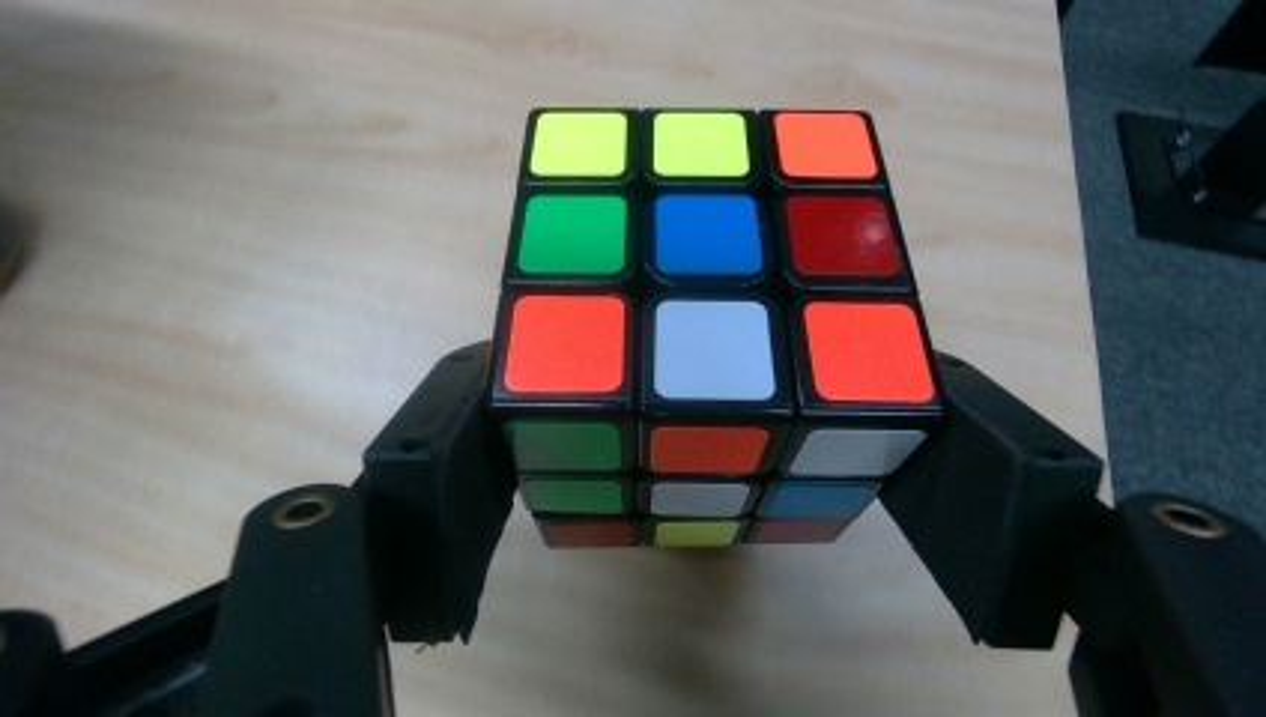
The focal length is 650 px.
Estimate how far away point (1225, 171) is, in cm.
106.9
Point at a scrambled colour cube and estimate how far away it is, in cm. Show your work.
Pixel: (712, 309)
Endpoints: (497, 327), (924, 327)
Apparent size = 924 - 497 = 427 px
Actual size ~ 4.8 cm
Distance = focal length * actual size / apparent size = 650 * 4.8 / 427 = 7.3 cm
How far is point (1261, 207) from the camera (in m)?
1.06
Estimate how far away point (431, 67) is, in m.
0.24
